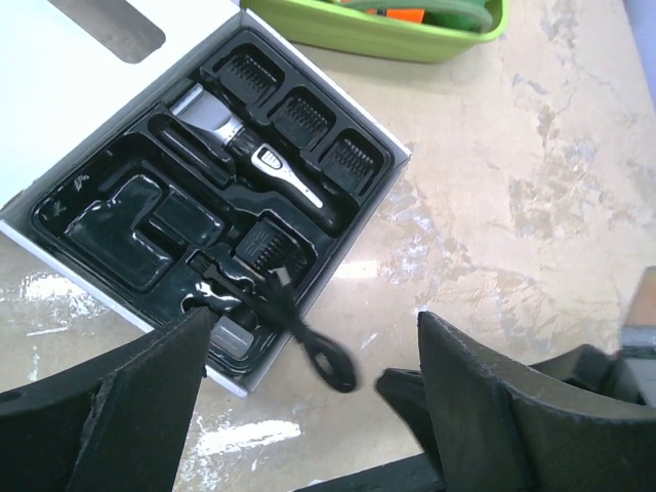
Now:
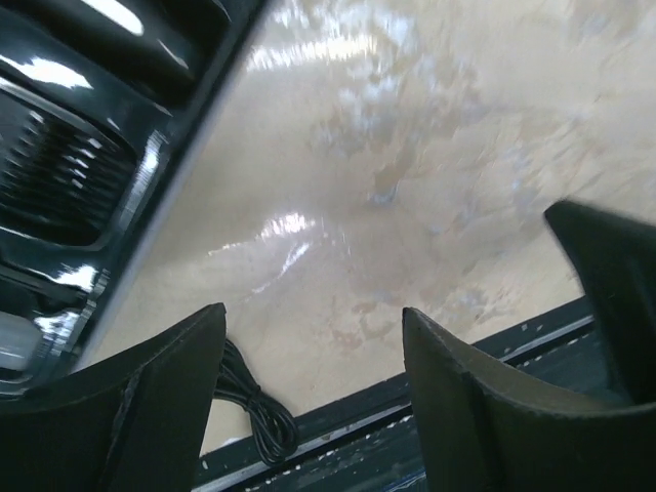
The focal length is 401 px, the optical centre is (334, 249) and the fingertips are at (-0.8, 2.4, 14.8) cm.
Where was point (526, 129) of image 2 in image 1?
[501, 281]
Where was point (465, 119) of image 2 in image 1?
[464, 271]
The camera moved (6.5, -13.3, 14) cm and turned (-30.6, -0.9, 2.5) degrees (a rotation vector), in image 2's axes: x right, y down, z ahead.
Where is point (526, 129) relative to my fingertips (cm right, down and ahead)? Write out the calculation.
In image 1: (501, 281)
Lens distortion: small
Corrected for the turn = (501, 281) rotated by (30.6, 0.9, -2.5) degrees = (525, 44)
Disparity in y = 44 − 129 = -85 px
Pixels from centre = 44 − 249 = -205 px
Depth = (focal length × move down − pixels from centre × move ahead) / disparity = (401 × (-13.3) − (-205) × 14) / (-85) = (-5333.3 − (-2870)) / (-85) = -2463.3 / (-85) = 29.0 cm
Right of the camera ≈ 14.0 cm
Down from the camera ≈ -8.7 cm
From the fingertips = (right, down, depth) − fingertips = (14.0, -8.7, 29.0) − (-0.8, 2.4, 14.8) = (14.8, -11.1, 14.2) cm
Would the fingertips close on that exact spot? no
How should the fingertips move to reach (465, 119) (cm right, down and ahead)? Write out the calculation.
In image 1: (464, 271)
Lens distortion: small
Corrected for the turn = (464, 271) rotated by (30.6, 0.9, -2.5) degrees = (484, 33)
Disparity in y = 33 − 119 = -86 px
Pixels from centre = 33 − 249 = -216 px
Depth = (focal length × move down − pixels from centre × move ahead) / disparity = (401 × (-13.3) − (-216) × 14) / (-86) = (-5333.3 − (-3024)) / (-86) = -2309.3 / (-86) = 26.9 cm
Right of the camera = (x − centre x) × depth / focal length = (465 − 334) × 26.9 / 401 = 8.8 cm
Down from the camera = (y − centre y) × depth / focal length = (119 − 249) × 26.9 / 401 = -8.7 cm
From the fingertips = (right, down, depth) − fingertips = (8.8, -8.7, 26.9) − (-0.8, 2.4, 14.8) = (9.6, -11.1, 12.1) cm
Would the fingertips close on that exact spot? no
